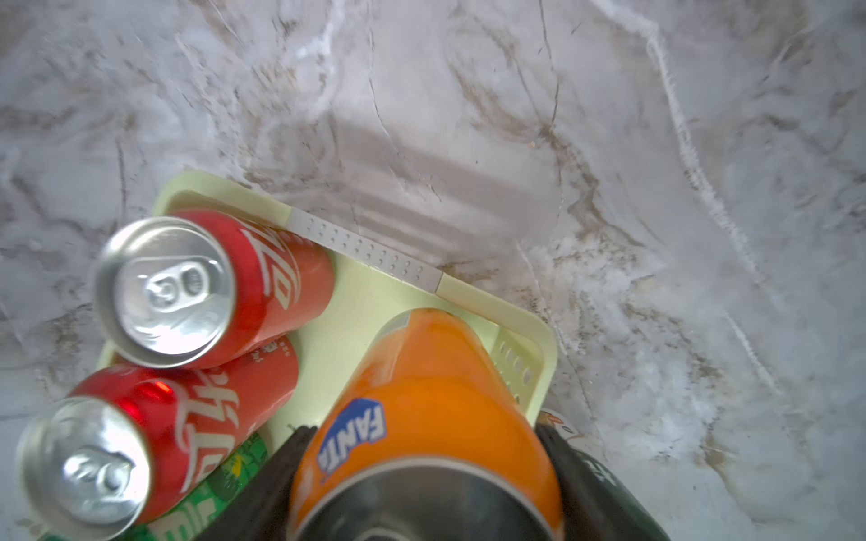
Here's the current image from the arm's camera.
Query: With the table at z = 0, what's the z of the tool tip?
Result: The drop is 5.3 in.
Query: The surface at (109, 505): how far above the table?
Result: It's 4.6 in up.
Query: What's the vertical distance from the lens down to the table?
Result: The camera is at 9.0 in.
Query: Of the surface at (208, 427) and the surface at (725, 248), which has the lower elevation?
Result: It's the surface at (725, 248).
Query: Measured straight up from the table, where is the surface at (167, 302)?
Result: It's 4.5 in up.
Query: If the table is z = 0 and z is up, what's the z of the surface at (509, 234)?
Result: It's 0.0 in up.
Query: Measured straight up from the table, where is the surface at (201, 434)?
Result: It's 4.0 in up.
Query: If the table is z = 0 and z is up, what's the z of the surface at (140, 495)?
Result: It's 4.6 in up.
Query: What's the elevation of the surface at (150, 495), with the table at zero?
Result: It's 4.6 in up.
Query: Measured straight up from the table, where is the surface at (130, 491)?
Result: It's 4.6 in up.
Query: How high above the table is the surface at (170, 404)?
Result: It's 4.2 in up.
